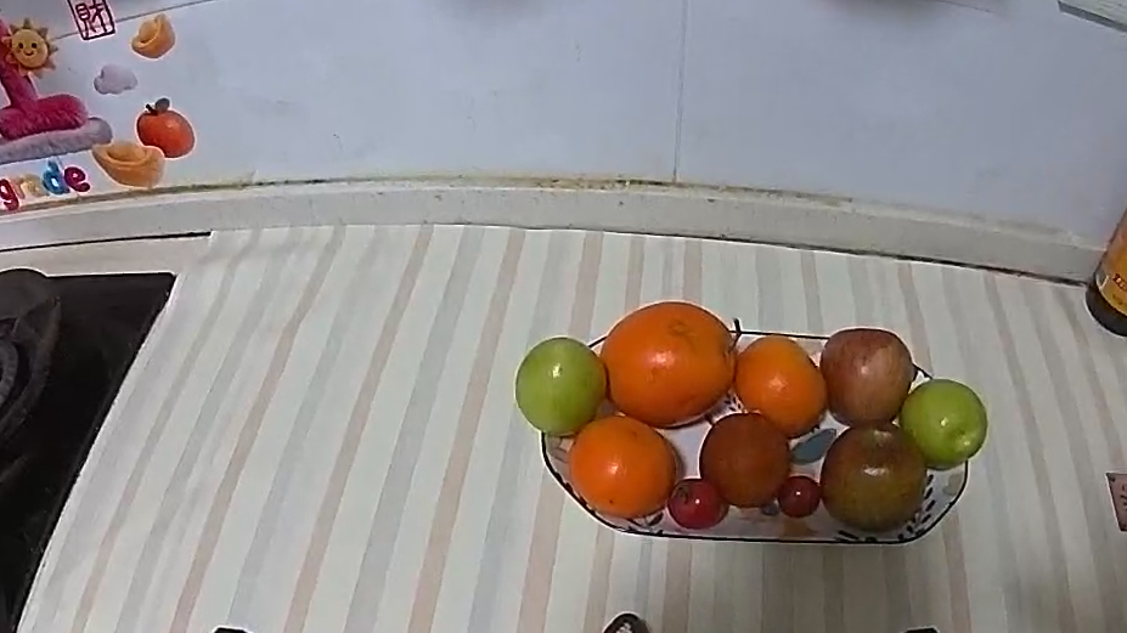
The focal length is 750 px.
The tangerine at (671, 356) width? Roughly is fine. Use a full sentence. From the image, the width of the tangerine at (671, 356) is estimated at 76 mm.
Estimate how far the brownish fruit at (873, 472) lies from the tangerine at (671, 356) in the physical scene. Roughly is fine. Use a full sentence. In the real scene, the tangerine at (671, 356) and the brownish fruit at (873, 472) are separated by 133 mm, point to point.
